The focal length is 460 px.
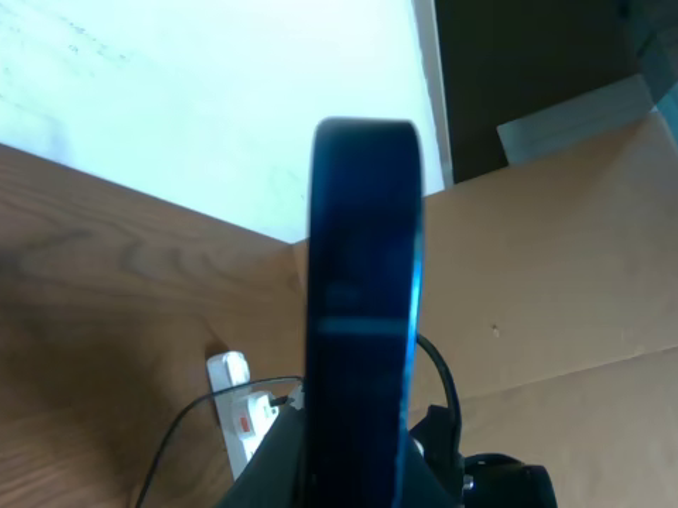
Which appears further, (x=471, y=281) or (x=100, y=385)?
(x=471, y=281)

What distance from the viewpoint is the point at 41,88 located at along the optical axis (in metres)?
0.34

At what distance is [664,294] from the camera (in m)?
0.79

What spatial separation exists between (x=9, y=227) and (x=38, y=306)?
6.7 centimetres

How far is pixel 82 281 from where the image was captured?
422 mm

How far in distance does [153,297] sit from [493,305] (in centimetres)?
61.7

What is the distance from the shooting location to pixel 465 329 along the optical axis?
881 millimetres

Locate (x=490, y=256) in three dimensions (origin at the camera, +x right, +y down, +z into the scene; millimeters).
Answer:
(292, 4, 878)

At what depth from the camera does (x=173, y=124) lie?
0.43 meters

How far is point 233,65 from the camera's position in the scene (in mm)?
374

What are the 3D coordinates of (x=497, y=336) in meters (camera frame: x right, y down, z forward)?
(0.301, 0.157, 0.864)

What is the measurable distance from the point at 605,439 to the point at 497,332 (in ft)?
0.84

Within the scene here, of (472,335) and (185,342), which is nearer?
(185,342)

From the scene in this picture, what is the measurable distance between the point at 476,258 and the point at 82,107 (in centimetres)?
71.1

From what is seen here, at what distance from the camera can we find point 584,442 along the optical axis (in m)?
0.81

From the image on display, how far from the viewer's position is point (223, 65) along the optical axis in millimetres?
371

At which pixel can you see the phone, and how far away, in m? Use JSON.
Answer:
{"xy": [366, 311], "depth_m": 0.055}

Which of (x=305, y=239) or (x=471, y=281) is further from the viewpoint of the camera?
(x=305, y=239)
